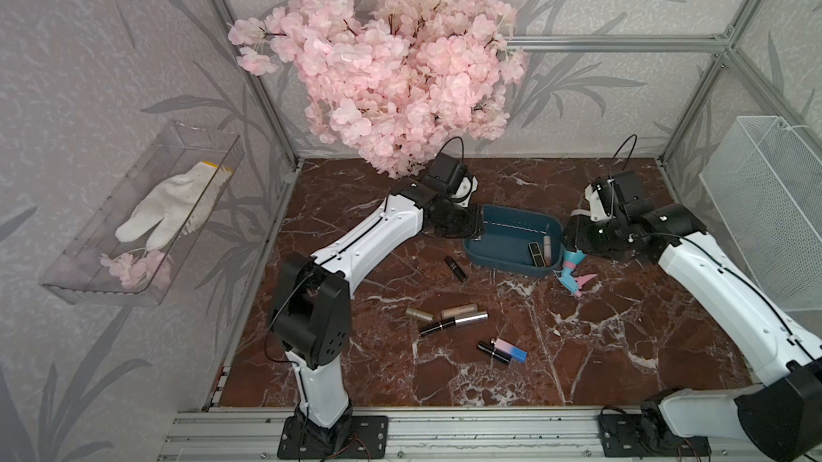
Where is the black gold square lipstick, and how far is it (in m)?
(538, 247), 1.002 m
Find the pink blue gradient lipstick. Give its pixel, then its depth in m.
(520, 354), 0.843 m
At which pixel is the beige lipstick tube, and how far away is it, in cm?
(464, 309), 90.5 cm
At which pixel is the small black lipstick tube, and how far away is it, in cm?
(453, 265), 97.5 cm
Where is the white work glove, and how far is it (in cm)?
(177, 204), 69.5 cm
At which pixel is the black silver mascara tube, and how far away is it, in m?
(477, 316), 0.887 m
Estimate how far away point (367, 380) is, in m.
0.82
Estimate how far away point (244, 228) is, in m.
1.02
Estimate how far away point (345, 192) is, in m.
1.15
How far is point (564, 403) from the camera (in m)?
0.79
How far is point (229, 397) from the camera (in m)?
0.80
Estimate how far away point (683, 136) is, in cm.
116.7
